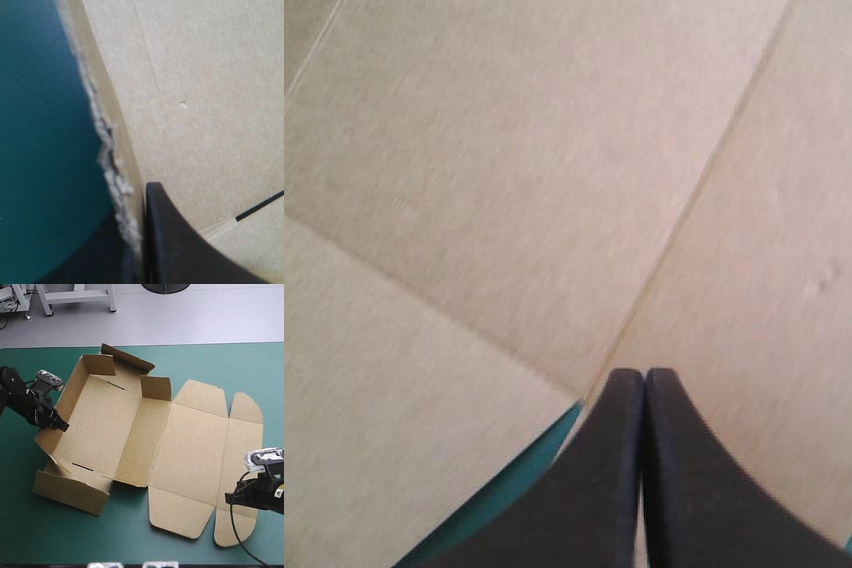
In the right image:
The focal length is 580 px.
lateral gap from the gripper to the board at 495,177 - Left: 61 mm
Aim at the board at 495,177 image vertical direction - Up
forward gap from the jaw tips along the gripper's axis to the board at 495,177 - 139 mm
